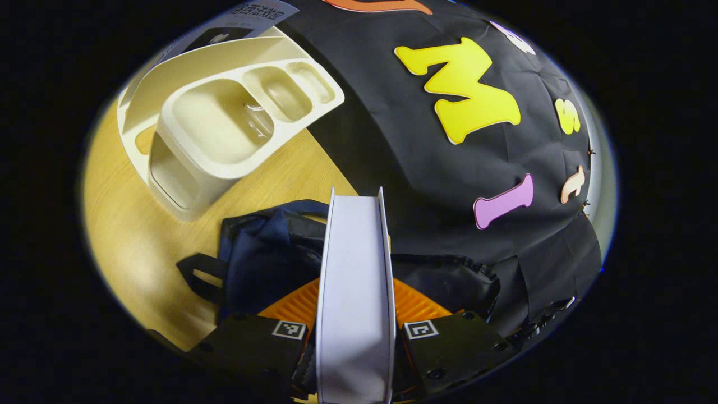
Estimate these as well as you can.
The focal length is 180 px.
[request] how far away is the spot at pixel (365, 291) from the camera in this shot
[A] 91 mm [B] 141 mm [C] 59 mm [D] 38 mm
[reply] [A] 91 mm
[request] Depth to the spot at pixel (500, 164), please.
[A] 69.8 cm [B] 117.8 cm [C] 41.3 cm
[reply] [C] 41.3 cm
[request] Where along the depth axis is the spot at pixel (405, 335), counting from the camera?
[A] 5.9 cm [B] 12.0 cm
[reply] [A] 5.9 cm
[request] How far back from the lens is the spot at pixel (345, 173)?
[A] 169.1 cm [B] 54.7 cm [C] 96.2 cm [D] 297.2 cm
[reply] [B] 54.7 cm
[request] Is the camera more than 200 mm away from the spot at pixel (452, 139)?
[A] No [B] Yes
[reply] [B] Yes
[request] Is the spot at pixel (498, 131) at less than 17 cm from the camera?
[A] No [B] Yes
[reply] [A] No
